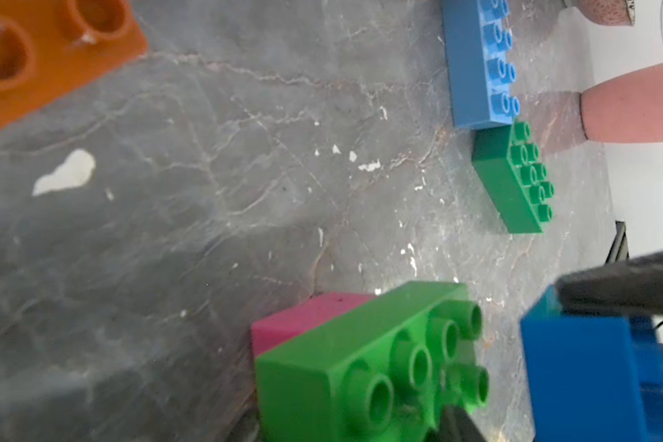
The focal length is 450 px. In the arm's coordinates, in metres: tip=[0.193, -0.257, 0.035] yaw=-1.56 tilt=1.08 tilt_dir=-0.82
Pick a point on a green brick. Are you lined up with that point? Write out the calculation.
Green brick: at (323, 370)
Where the gripper would land, going straight down: (349, 419)
Error right in the picture ~ -0.019 m
Error up in the picture ~ 0.014 m
Picture right, in the arm's axes = (cos(yaw), sin(yaw)) = (cos(-1.56), sin(-1.56)) = (0.011, -1.000)
Picture up, in the arm's axes = (-sin(yaw), cos(yaw)) = (1.000, 0.011)
Move = error right * picture right + error up * picture up = -0.019 * (0.011, -1.000) + 0.014 * (1.000, 0.011) = (0.014, 0.019) m
Target = tip + move = (0.193, -0.257) + (0.014, 0.019) = (0.207, -0.238) m
Length of the move = sqrt(0.014**2 + 0.019**2) = 0.024 m
Lined up (within 0.02 m)? 0.024 >= 0.02, so no
